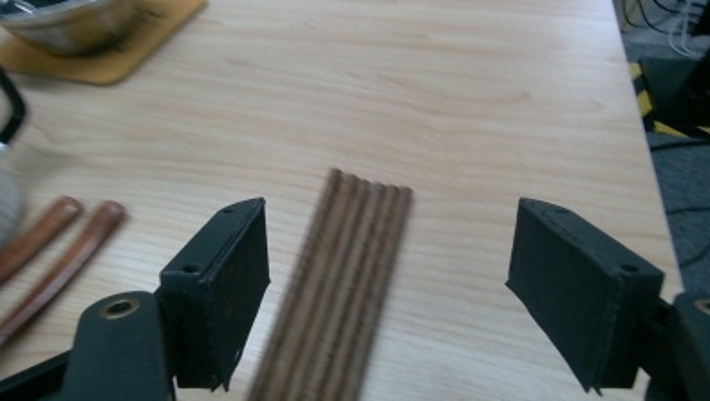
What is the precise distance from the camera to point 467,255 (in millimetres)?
182

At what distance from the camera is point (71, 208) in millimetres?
206

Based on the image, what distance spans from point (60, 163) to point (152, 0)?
0.205 metres

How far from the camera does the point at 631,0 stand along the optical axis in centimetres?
124.6

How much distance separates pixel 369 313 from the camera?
161 mm

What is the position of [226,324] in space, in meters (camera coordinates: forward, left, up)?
(0.073, 0.024, -0.023)

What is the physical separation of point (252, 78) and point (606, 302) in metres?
0.264

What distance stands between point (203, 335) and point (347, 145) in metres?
0.174

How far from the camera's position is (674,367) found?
0.202ft

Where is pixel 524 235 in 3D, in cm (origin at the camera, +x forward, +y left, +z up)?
(9.7, -4.2, -0.9)

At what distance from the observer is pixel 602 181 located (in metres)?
0.203

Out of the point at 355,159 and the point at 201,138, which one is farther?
the point at 201,138

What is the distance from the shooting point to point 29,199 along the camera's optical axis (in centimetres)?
22.0

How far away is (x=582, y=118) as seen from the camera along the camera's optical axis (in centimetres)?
23.3

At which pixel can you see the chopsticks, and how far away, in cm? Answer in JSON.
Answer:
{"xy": [355, 271], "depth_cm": 17.3}

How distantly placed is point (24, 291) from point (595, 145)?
0.302 metres

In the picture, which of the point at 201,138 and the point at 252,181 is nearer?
the point at 252,181

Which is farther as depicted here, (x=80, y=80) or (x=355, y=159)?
(x=80, y=80)
